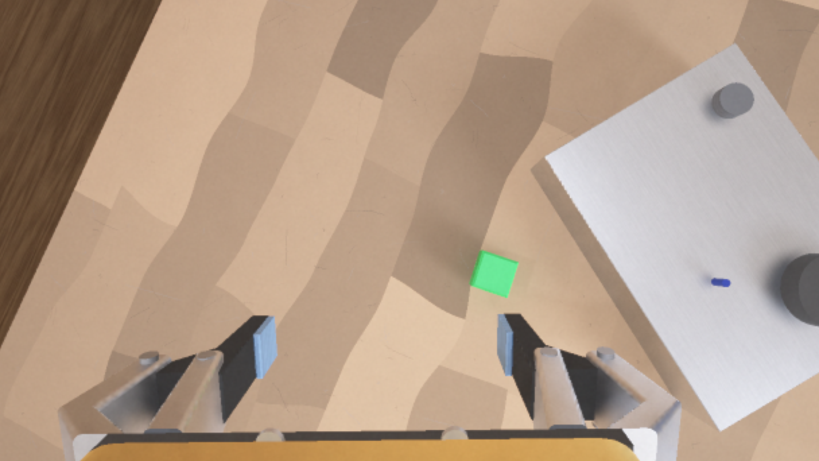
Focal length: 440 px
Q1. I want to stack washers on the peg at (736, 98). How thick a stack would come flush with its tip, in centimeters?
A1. 0.7

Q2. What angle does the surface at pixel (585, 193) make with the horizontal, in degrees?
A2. 0

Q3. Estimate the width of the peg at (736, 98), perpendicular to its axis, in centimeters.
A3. 1.8

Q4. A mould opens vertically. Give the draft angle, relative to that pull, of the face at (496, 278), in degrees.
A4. 90

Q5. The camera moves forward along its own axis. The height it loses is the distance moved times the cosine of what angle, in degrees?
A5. 5

